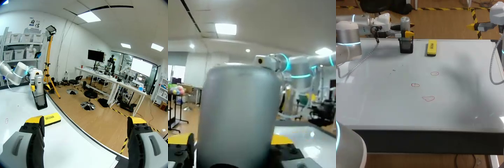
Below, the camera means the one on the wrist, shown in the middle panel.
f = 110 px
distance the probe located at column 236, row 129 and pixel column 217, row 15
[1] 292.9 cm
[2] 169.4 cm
1
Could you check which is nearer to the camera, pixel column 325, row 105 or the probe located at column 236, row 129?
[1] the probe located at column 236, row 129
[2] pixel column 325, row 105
1
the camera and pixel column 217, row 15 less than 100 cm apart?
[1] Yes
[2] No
2
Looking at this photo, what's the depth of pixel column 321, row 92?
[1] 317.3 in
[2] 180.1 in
2
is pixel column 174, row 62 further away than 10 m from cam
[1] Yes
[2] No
2
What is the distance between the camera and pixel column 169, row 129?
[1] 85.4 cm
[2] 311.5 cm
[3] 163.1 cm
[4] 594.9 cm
3
